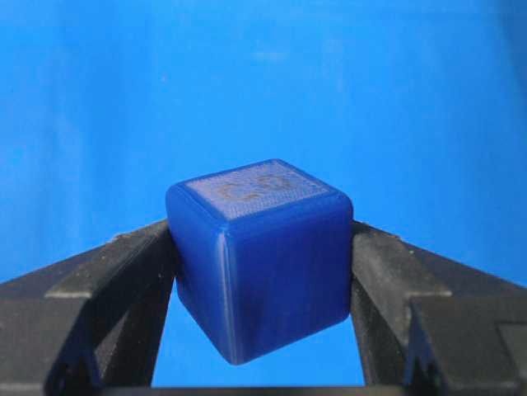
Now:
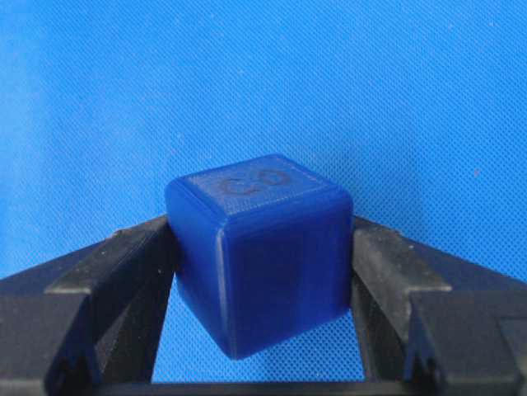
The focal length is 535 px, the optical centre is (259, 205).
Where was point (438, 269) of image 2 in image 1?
on the gripper
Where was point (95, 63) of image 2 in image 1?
[112, 121]
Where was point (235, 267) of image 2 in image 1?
moved
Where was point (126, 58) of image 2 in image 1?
[128, 120]
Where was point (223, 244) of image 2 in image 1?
moved
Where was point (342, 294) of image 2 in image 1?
moved
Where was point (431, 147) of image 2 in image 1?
hidden
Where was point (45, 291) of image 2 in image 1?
on the gripper
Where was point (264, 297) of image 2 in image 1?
moved
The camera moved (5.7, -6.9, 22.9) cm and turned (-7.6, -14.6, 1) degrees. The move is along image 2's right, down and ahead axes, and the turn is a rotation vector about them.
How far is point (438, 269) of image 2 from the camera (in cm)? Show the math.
Same point in image 1: it moves with the camera, so can't triangulate
Depth by eye: about 10.3 cm
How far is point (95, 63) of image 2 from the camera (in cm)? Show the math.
Same point in image 1: (112, 121)
Lens distortion: small
With the camera's turn undone = (112, 121) rotated by (7.6, 14.6, -1) degrees = (248, 52)
Disparity in x = 248 - 95 = 153 px
Pixels from centre = 248 - 259 = -11 px
Depth = (focal length * move right - pixels from centre * move ahead) / disparity = (535 * 5.7 - (-11) * 22.9) / 153 = (3049.5 - (-251.9)) / 153 = 3301.4 / 153 = 21.6 cm
